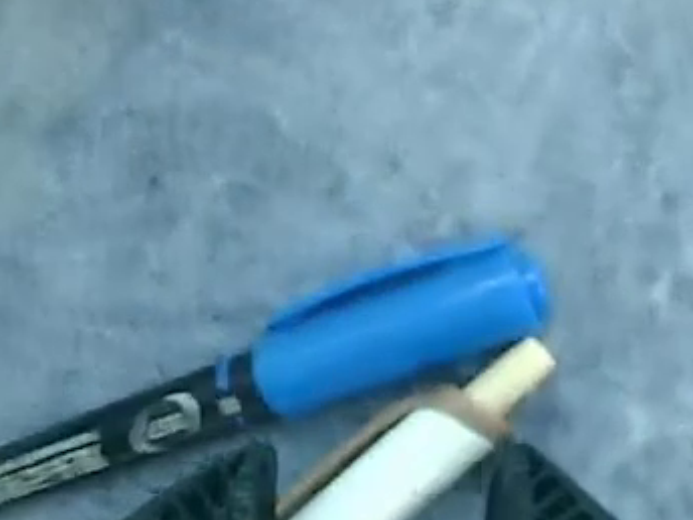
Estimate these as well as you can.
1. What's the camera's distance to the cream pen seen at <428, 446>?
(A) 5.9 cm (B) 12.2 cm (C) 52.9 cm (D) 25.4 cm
B
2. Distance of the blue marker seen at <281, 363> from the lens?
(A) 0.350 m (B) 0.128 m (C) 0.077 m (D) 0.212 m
B
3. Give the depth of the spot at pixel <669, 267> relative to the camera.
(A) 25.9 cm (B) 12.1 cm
B
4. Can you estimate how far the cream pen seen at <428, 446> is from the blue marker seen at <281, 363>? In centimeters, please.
2.4 cm.
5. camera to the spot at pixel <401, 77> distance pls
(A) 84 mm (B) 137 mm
B
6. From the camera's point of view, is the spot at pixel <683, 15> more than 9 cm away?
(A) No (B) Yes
B
